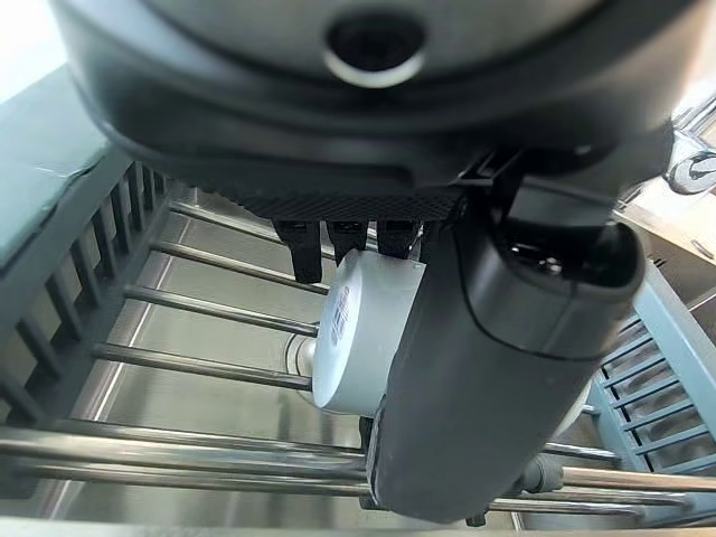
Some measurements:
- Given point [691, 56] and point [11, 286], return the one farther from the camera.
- point [11, 286]
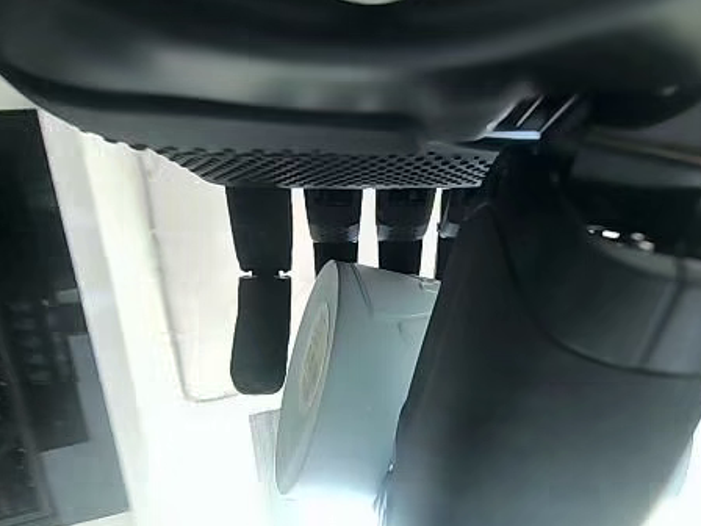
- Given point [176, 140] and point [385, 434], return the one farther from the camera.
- point [385, 434]
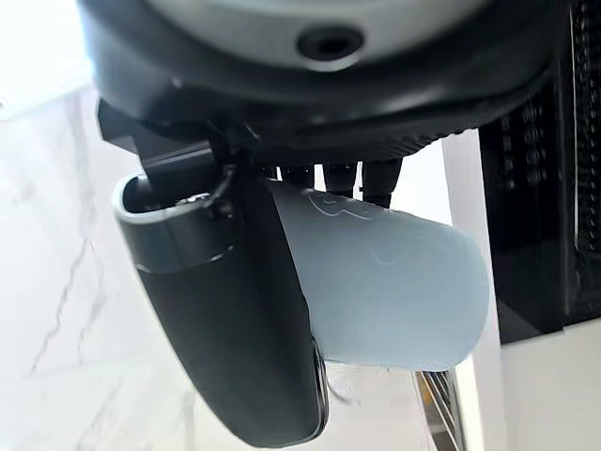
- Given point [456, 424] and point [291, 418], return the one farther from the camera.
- point [456, 424]
